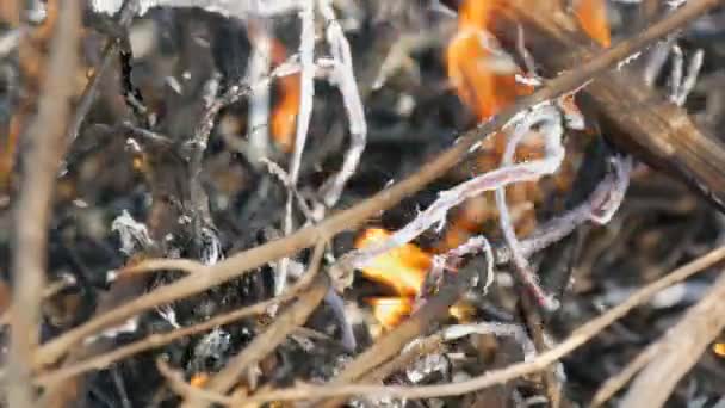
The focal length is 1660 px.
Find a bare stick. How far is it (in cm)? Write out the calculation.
Pixel: (169, 337)
Edge pixels: (36, 382), (317, 270)
Apparent size = √((317 − 36)² + (382 − 270)²) = 302 px
True size ≈ 10.6 cm
Distance from the camera = focal length × true size / apparent size = 1660 × 10.6 / 302 = 58.3 cm
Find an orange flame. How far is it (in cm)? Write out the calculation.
Pixel: (285, 103)
Edge pixels: (279, 42), (286, 152)
Apparent size = √((286 − 279)² + (152 − 42)²) = 110 px
True size ≈ 5.7 cm
Distance from the camera = focal length × true size / apparent size = 1660 × 5.7 / 110 = 86.0 cm
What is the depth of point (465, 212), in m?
0.815
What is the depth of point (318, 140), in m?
0.878
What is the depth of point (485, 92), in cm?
84.7
